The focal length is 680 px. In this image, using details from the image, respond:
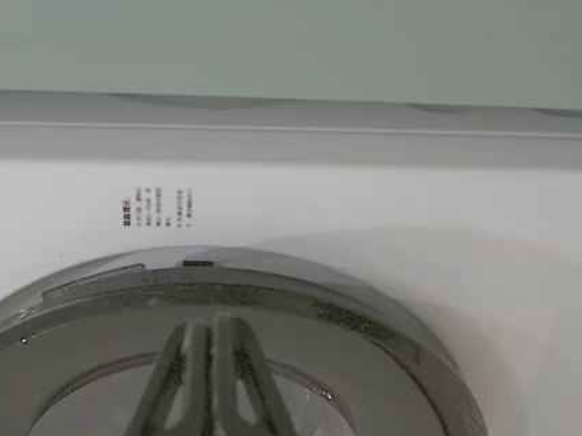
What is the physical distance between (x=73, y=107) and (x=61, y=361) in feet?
0.594

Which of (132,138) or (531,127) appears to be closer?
(132,138)

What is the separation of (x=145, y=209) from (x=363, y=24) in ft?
0.567

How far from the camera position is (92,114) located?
1.390 feet

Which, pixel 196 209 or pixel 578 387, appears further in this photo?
pixel 578 387

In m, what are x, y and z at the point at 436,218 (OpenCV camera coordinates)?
(0.096, 0.001, 0.464)

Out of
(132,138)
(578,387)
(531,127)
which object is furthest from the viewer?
(578,387)

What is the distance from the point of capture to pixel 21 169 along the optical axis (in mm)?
396

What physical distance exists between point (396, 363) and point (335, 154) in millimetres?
159

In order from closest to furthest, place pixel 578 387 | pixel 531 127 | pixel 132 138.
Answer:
pixel 132 138
pixel 531 127
pixel 578 387

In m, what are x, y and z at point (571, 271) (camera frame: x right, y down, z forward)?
(0.200, 0.040, 0.511)

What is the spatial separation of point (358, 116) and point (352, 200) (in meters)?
0.056

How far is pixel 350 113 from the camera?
453 millimetres

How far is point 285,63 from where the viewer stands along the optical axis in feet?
1.306

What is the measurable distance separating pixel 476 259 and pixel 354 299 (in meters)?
0.090

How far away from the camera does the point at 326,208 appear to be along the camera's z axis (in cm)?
44.6

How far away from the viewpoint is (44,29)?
36.3 centimetres

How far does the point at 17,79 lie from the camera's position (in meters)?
0.374

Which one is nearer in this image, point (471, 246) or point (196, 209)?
point (196, 209)

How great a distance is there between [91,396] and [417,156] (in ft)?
0.994

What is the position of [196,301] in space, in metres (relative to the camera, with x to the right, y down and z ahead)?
(-0.062, 0.056, 0.436)

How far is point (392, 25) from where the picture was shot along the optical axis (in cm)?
39.6

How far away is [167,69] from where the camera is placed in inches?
15.23
